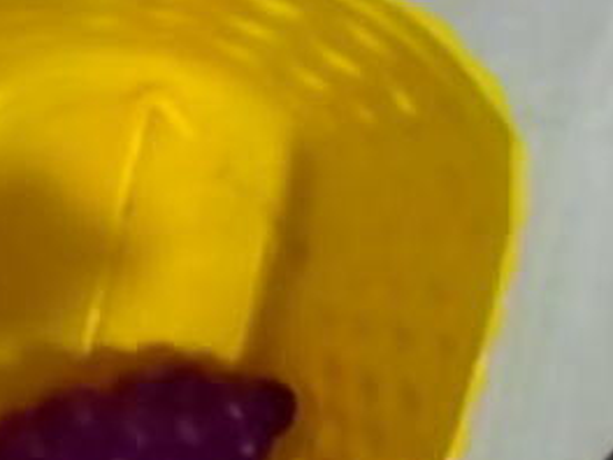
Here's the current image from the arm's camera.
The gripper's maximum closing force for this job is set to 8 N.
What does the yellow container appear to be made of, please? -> It appears to be made of plastic.
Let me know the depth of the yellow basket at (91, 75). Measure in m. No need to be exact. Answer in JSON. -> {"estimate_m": 0.31}
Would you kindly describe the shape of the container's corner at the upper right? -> The corner is rounded.
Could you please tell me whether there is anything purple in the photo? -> Yes, there is a dark purple, bumpy object near the bottom.
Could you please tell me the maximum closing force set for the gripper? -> It is 8 N.
